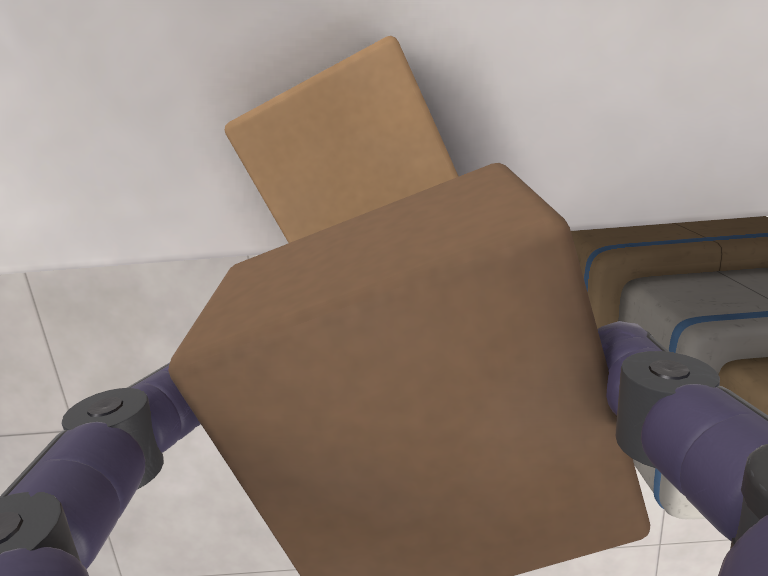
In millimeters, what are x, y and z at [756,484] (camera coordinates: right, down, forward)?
(52, 28, 77)

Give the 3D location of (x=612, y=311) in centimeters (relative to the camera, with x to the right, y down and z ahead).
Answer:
(31.2, 3.2, 75.3)

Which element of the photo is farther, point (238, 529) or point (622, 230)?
point (238, 529)

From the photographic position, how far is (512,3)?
0.291 m

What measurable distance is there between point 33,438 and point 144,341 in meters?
0.412

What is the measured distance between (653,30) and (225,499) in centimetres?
145.9

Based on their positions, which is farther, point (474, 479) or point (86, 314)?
point (86, 314)

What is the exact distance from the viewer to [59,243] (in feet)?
1.093

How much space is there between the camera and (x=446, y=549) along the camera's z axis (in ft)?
0.446

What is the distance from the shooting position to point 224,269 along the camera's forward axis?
1231 mm

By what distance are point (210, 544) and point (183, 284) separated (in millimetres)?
753

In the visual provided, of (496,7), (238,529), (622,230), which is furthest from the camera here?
(238,529)

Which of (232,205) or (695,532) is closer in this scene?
(232,205)

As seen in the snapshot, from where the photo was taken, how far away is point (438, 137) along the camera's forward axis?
0.845 ft

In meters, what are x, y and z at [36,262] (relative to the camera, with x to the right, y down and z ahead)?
(-0.212, -0.016, 0.337)

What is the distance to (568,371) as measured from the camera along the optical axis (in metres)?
0.116

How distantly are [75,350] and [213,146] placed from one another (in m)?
1.186

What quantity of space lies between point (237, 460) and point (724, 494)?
0.094 meters

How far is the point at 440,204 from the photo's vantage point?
0.455 feet

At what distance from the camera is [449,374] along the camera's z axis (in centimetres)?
11.6

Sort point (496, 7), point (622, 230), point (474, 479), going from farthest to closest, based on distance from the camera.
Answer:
point (622, 230), point (496, 7), point (474, 479)

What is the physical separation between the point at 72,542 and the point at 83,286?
1.315 meters

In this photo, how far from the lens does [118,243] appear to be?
0.334m
